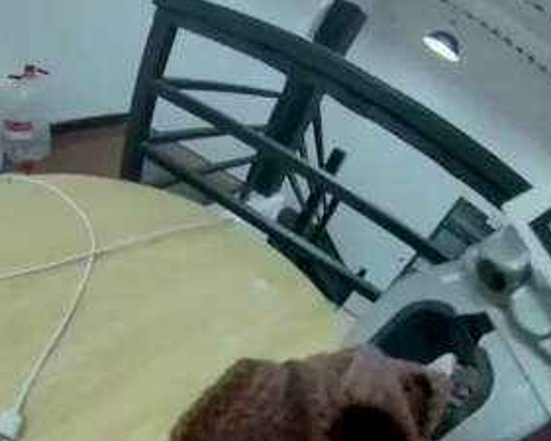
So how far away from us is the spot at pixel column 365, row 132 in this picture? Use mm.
~3549 mm.
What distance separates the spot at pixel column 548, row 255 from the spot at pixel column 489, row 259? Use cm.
~2.6 cm.
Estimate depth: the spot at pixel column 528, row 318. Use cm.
~9.0 cm.
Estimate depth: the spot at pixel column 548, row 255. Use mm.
~87 mm.
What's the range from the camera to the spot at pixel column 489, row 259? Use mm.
~107 mm.
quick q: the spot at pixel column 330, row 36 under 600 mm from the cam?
No.
